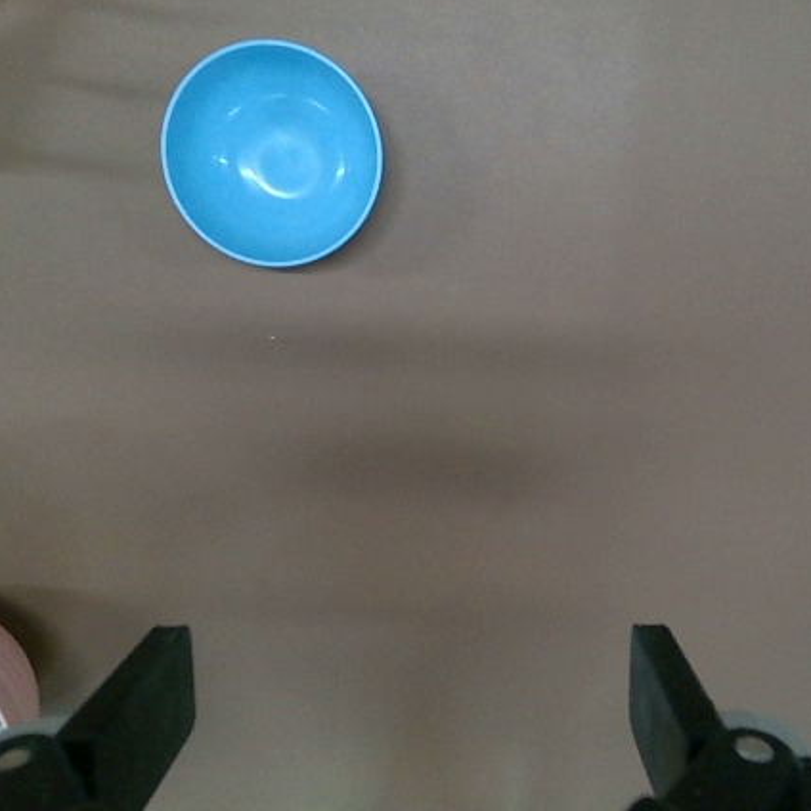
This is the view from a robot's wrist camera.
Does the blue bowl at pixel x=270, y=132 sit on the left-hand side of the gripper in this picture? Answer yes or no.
Yes
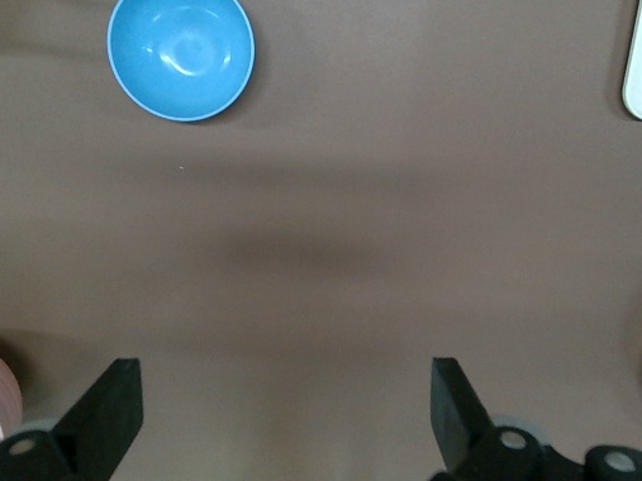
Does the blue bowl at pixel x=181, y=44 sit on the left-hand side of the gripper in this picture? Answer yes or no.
Yes
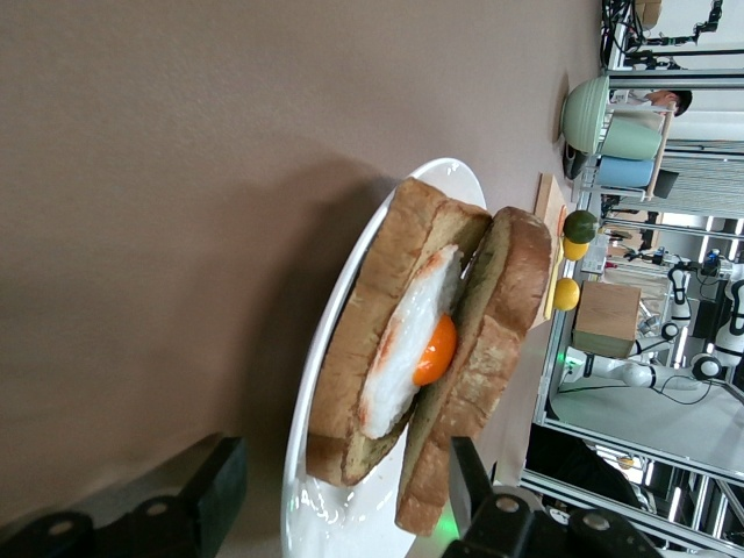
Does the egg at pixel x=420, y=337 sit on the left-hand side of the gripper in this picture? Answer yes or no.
No
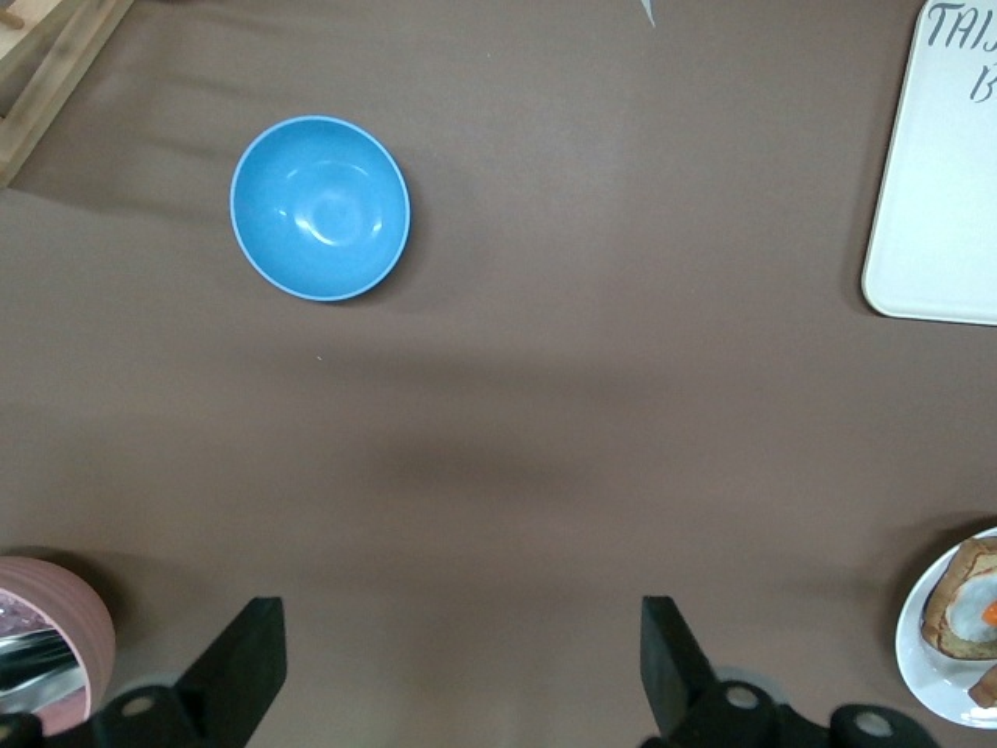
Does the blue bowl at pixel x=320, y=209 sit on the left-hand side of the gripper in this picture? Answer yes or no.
Yes
